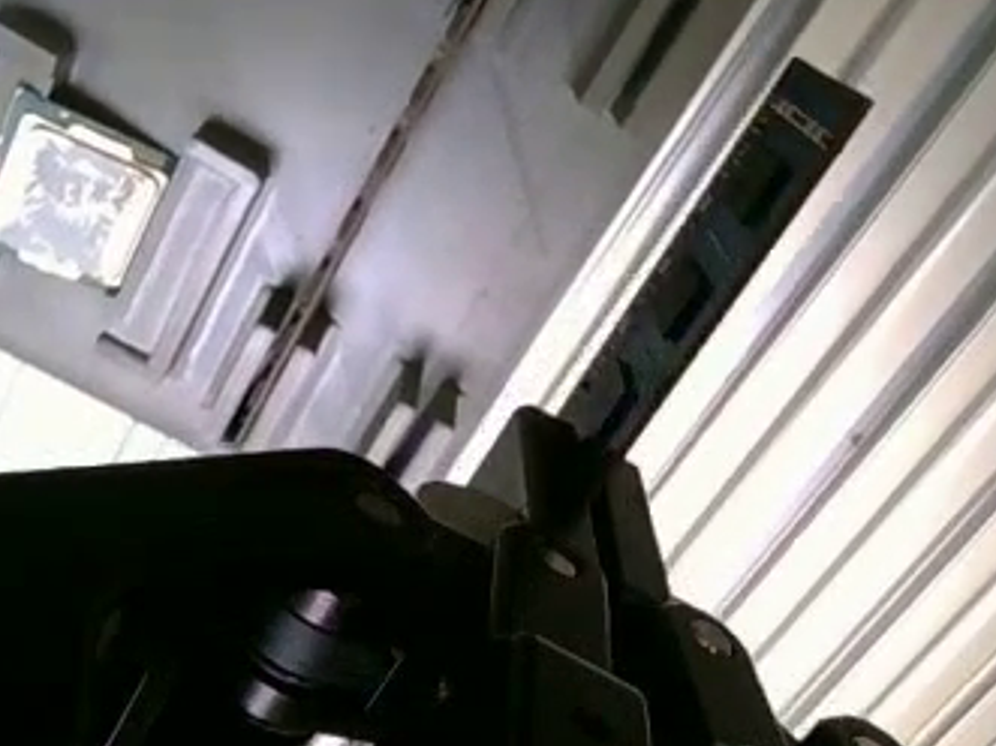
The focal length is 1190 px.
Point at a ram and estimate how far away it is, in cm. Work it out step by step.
Location: (723, 224)
Opposite edges: (587, 435), (833, 79)
Span in pixels = √((833 − 587)² + (435 − 79)²) = 433 px
Real span ≈ 5.1 cm
Depth = focal length × real span ÷ span in pixels = 1190 × 5.1 ÷ 433 = 14.0 cm
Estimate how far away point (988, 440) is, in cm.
30.6
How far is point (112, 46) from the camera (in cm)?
25.4
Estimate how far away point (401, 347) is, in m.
0.287
